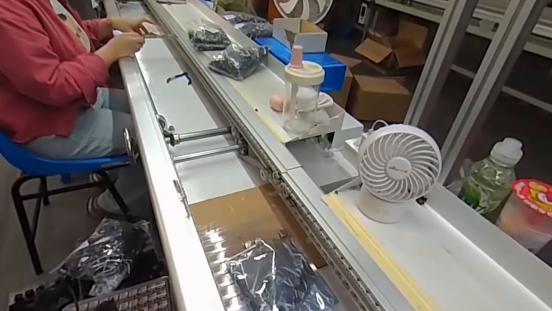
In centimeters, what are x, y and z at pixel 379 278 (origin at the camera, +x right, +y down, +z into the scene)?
(13.8, 16.5, 41.6)

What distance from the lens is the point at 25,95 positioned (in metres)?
0.813

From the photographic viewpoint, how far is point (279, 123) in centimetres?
72.0

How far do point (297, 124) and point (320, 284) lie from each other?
0.349 meters

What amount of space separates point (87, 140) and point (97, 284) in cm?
48.0

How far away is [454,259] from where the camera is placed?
1.441 feet

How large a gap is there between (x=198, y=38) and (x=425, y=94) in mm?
741

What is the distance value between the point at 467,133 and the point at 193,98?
0.804 m

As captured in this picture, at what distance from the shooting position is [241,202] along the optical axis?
66.1 cm

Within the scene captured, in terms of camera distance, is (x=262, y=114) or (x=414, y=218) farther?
(x=262, y=114)

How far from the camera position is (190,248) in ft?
1.425

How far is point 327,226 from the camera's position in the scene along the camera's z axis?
487mm

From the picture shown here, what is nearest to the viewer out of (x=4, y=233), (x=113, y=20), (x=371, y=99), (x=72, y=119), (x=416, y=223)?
(x=416, y=223)

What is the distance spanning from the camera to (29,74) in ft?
2.522

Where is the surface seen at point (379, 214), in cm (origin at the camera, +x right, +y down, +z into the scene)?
(16.1, 9.2, 48.4)

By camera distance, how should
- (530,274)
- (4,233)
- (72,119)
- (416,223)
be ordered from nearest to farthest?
1. (530,274)
2. (416,223)
3. (72,119)
4. (4,233)

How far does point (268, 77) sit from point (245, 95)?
0.120m

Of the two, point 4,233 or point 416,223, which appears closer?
point 416,223

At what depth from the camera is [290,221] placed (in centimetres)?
62.6

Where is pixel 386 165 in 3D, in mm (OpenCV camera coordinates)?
(160, 15, 448)

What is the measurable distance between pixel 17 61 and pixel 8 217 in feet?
2.583

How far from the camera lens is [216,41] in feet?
3.488
